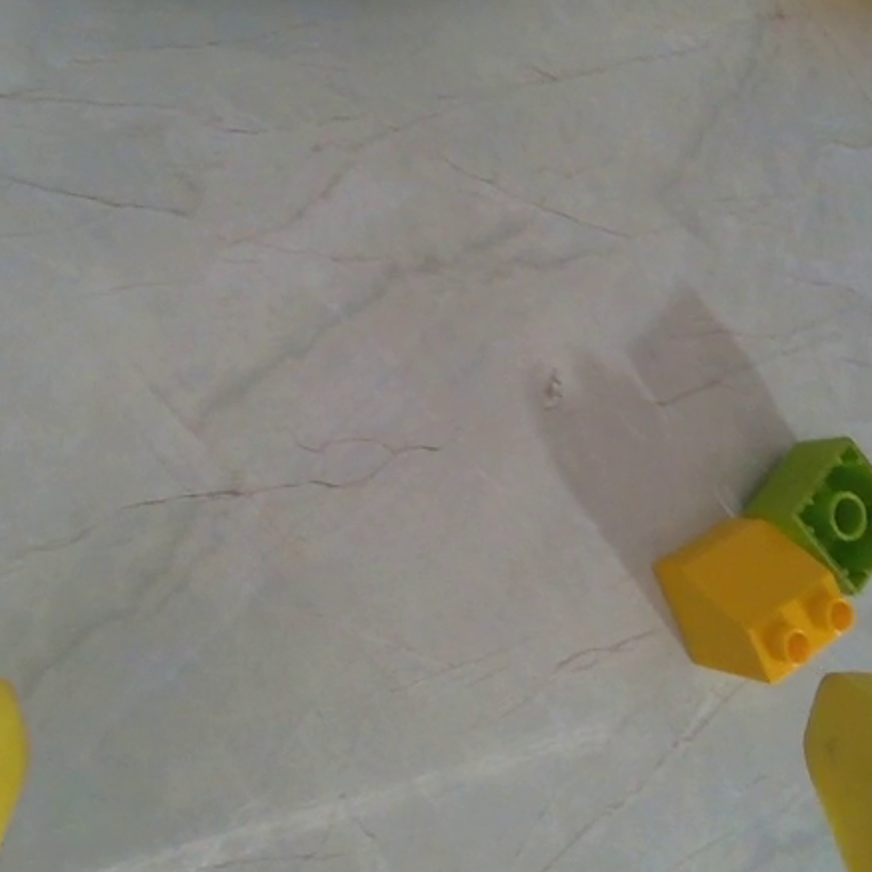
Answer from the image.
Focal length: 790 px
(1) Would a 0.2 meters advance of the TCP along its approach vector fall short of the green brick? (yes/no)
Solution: No
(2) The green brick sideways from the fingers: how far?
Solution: My estimate is 0.115 meters right.
